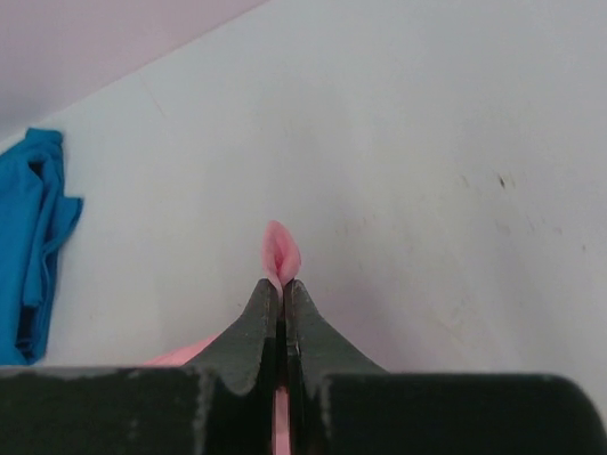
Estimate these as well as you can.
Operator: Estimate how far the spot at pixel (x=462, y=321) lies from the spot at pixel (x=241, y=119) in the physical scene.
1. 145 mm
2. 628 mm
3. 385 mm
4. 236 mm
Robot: 4. 236 mm
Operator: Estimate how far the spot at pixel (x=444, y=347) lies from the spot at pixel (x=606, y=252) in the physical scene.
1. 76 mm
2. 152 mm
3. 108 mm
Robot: 3. 108 mm
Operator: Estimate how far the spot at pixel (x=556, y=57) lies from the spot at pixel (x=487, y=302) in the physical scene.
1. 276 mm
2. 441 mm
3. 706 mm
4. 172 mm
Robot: 4. 172 mm
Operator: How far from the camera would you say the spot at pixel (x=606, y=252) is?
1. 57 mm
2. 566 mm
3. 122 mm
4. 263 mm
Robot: 4. 263 mm
